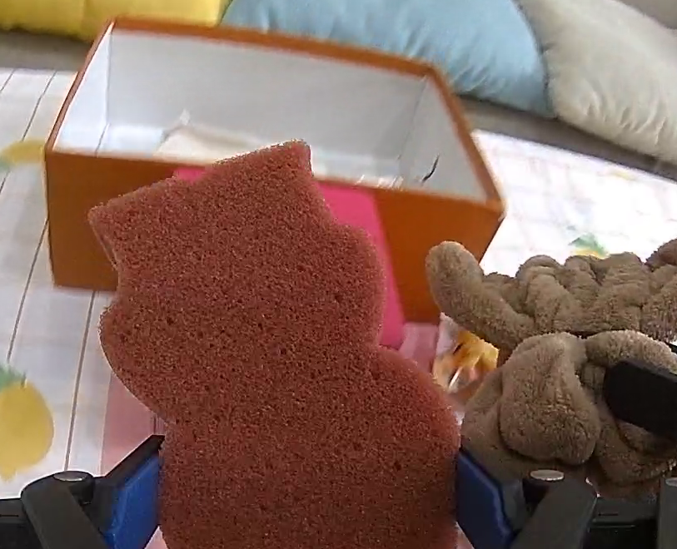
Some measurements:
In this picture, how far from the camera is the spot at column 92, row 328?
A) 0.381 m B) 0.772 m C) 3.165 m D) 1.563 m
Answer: A) 0.381 m
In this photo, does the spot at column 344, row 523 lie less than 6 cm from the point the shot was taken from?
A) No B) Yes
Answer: A) No
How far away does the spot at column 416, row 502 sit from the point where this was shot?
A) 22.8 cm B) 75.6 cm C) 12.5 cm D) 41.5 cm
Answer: C) 12.5 cm
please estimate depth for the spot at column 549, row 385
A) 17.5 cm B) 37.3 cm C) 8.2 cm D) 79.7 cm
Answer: A) 17.5 cm
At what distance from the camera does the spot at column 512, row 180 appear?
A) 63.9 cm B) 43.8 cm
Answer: A) 63.9 cm
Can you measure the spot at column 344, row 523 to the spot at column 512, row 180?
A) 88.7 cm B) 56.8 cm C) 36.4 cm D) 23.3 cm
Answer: B) 56.8 cm
